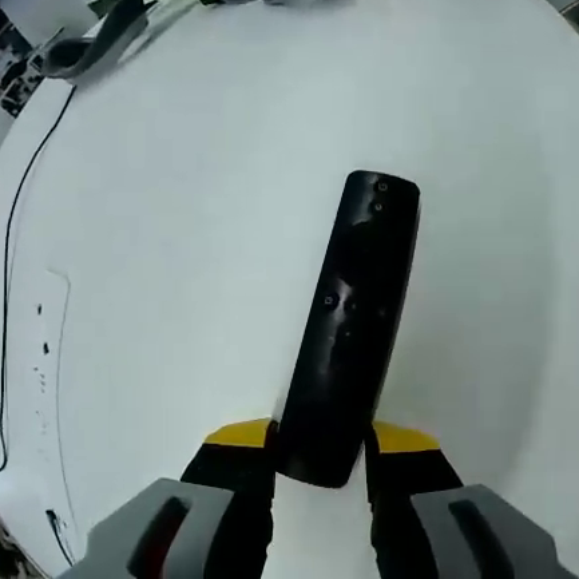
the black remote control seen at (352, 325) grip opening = 3.6 cm.
